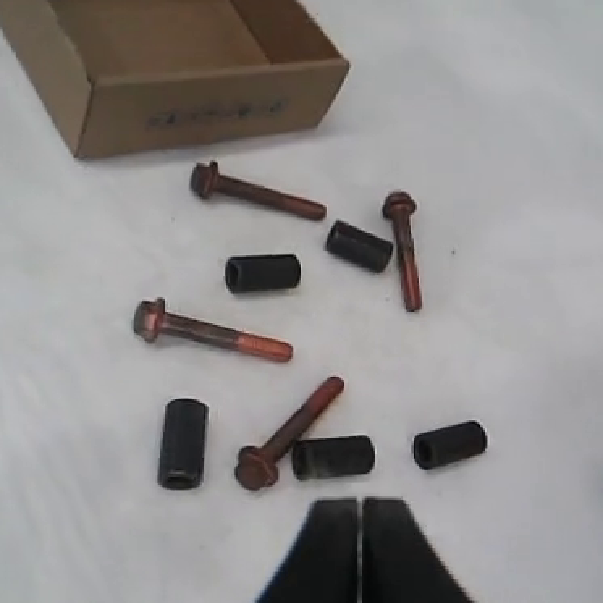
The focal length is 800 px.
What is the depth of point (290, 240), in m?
0.42
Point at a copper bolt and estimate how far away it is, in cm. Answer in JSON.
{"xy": [398, 209], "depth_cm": 44.4}
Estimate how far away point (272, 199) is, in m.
0.41
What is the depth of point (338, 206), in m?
0.45
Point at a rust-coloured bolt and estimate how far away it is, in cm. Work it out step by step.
Location: (207, 181)
Endpoints: (191, 176), (318, 202)
Size in the image = √((318 - 191)² + (202 - 176)²) = 130 px
Real size ≈ 6.8 cm
Depth = focal length · real size / size in the image = 800 · 6.8 / 130 = 41.8 cm
